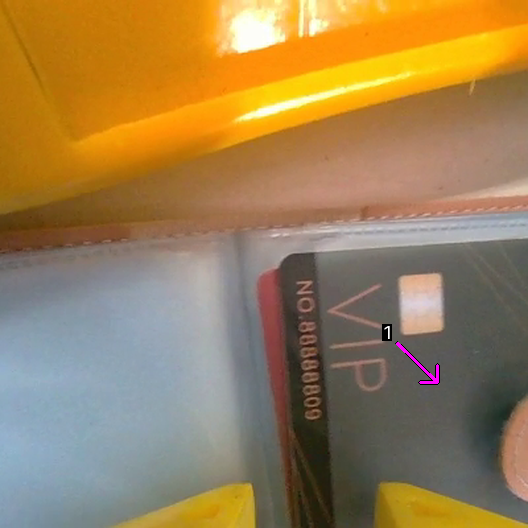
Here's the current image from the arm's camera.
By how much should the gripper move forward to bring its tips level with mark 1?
1.6cm

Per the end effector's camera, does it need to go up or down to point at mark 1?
Up

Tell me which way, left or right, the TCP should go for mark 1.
Right

